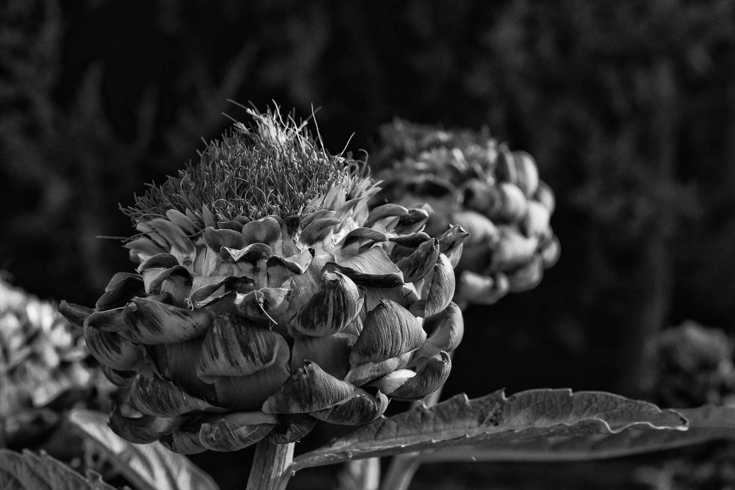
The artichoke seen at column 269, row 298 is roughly 118 millimetres across.
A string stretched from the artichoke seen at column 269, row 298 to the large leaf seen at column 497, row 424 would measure 102 millimetres.
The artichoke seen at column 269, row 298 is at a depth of 373 millimetres.
